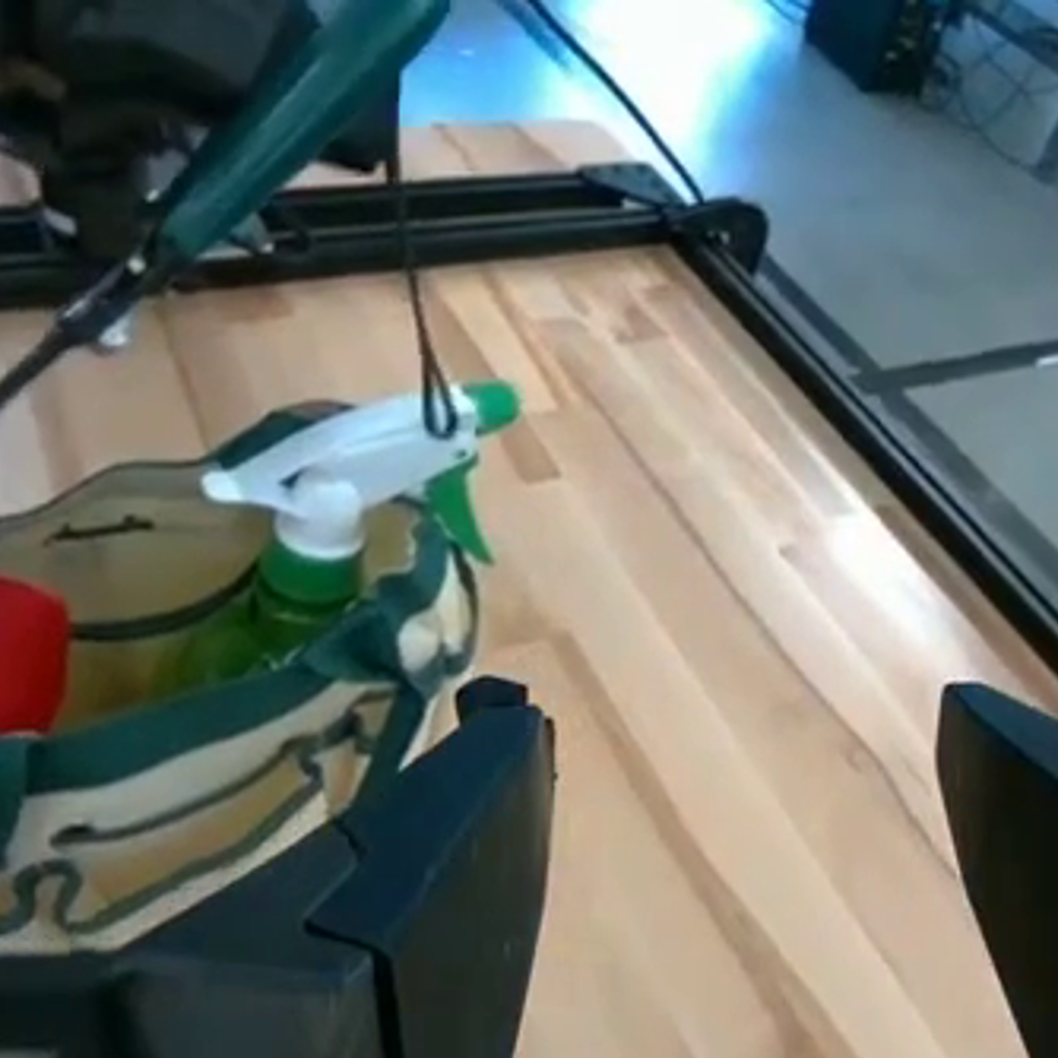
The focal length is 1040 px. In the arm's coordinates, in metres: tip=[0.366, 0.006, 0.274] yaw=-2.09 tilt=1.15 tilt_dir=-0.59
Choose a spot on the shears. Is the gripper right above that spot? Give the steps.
Shears: at (207, 207)
Spot straight below the gripper: below the image
Offset right in the image: about -0.108 m
Offset up in the image: about 0.147 m
Image right, in the arm's axes = (cos(yaw), sin(yaw)) = (cos(-2.09), sin(-2.09)) = (-0.496, -0.868)
Image up, in the arm's axes = (-sin(yaw), cos(yaw)) = (0.868, -0.496)
Move = offset right * image right + offset up * image up = -0.108 * (-0.496, -0.868) + 0.147 * (0.868, -0.496) = (0.181, 0.021) m
Goal = tip + move = (0.366, 0.006) + (0.181, 0.021) = (0.547, 0.027) m
Distance to move = sqrt(0.181^2 + 0.021^2) = 0.182 m
Lined up (within 0.02 m)? 0.182 >= 0.02, so no
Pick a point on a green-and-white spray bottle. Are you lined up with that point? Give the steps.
Green-and-white spray bottle: at (350, 505)
Spot straight below the gripper: below the image
Offset right in the image: about -0.086 m
Offset up in the image: about 0.162 m
Image right, in the arm's axes = (cos(yaw), sin(yaw)) = (cos(-2.09), sin(-2.09)) = (-0.496, -0.868)
Image up, in the arm's axes = (-sin(yaw), cos(yaw)) = (0.868, -0.496)
Move = offset right * image right + offset up * image up = -0.086 * (-0.496, -0.868) + 0.162 * (0.868, -0.496) = (0.183, -0.006) m
Goal = tip + move = (0.366, 0.006) + (0.183, -0.006) = (0.549, 0.000) m
Distance to move = sqrt(0.183^2 + (-0.006)^2) = 0.183 m
Lined up (within 0.02 m)? 0.183 >= 0.02, so no
